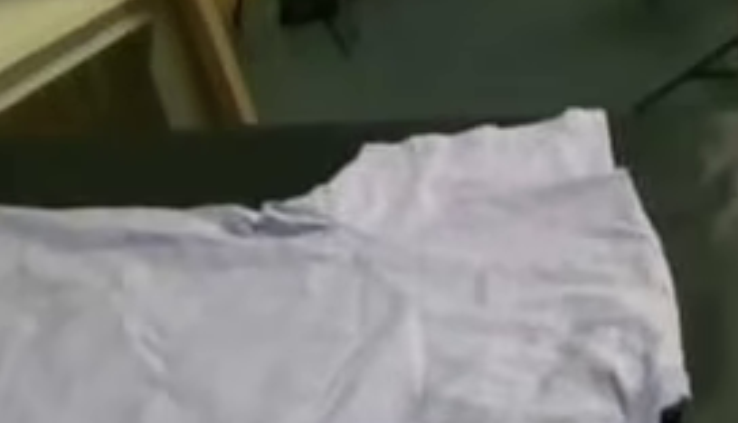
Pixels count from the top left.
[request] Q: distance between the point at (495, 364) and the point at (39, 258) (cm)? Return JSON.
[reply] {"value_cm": 29.9}
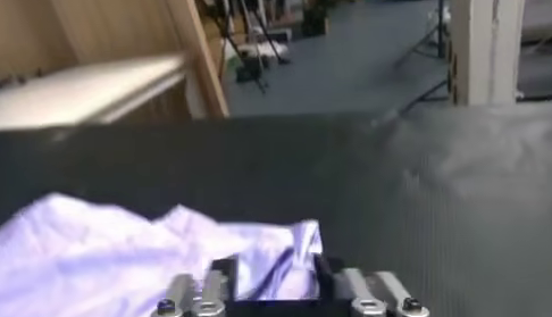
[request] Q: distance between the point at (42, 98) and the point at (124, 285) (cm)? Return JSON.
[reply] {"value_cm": 100.9}
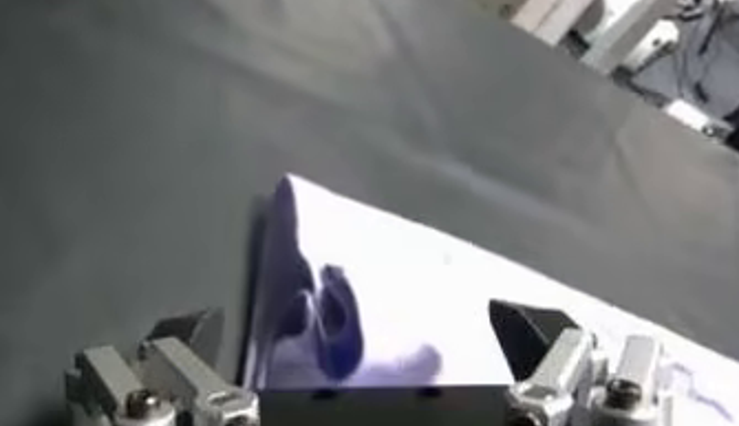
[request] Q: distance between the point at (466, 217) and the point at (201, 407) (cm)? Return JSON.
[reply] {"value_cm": 22.4}
